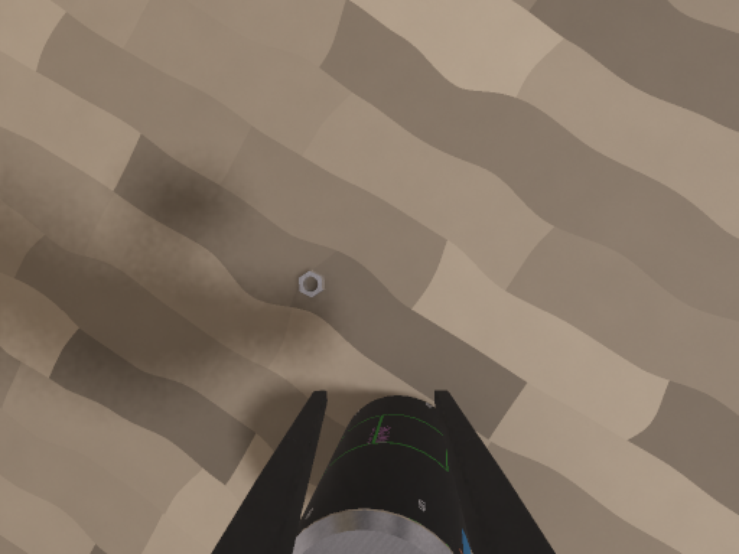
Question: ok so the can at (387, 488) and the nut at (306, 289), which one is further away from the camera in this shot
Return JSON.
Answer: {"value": "nut"}

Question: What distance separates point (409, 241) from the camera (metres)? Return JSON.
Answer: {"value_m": 0.260}

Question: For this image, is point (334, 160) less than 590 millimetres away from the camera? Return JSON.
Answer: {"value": true}

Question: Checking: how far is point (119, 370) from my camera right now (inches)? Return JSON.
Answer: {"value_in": 11.5}

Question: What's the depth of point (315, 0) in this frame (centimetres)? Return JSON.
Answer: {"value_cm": 25.7}

